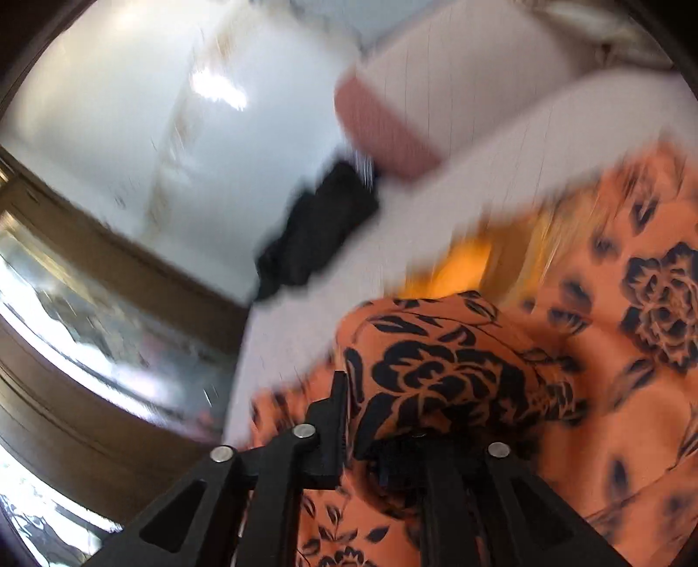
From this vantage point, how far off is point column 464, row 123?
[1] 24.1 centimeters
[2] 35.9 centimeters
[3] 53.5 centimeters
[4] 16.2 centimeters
2
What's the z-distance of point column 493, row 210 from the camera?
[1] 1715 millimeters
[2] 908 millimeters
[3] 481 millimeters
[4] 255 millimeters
4
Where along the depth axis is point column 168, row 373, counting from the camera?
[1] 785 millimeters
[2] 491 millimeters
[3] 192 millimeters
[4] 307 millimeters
1
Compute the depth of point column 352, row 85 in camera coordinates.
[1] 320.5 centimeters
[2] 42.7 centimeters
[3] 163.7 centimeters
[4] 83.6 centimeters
2
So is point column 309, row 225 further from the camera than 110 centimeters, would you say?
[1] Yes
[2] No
2
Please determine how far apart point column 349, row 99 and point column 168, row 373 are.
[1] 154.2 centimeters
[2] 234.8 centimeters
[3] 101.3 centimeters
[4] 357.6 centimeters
3
